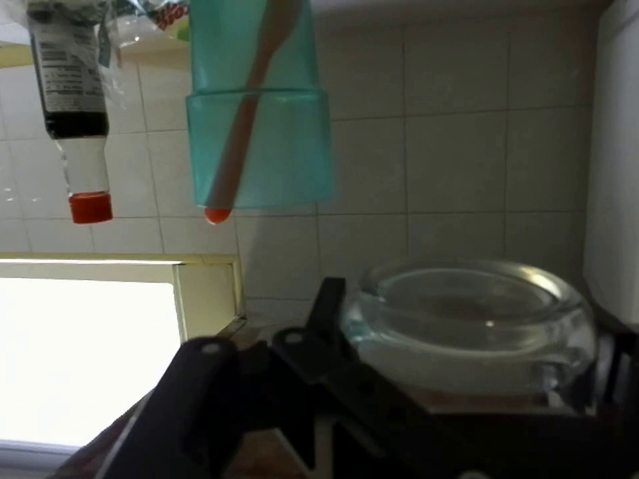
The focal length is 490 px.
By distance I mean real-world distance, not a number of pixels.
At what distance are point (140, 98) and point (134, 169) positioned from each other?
0.300ft

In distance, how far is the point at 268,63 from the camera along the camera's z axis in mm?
285

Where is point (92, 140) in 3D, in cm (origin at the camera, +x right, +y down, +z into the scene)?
(-18.7, -8.2, 41.7)

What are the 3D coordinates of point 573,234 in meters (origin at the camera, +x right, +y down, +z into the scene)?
(0.276, -0.005, 0.515)

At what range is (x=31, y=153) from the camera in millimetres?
704

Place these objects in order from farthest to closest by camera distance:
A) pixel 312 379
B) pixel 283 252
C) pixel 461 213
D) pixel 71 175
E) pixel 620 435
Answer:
1. pixel 283 252
2. pixel 461 213
3. pixel 71 175
4. pixel 312 379
5. pixel 620 435

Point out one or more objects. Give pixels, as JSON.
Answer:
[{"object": "glass cup", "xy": [466, 359]}]

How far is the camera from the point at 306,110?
11.57 inches

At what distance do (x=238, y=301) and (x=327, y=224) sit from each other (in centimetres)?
16.6

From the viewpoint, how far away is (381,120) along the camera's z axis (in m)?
0.546

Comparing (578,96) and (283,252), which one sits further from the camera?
(283,252)

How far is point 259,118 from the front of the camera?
282mm

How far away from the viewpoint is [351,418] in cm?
9.2

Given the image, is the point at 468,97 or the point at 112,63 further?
the point at 468,97

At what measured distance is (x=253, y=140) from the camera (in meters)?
0.282

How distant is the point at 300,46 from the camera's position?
0.291 meters

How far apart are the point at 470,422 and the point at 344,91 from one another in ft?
1.647
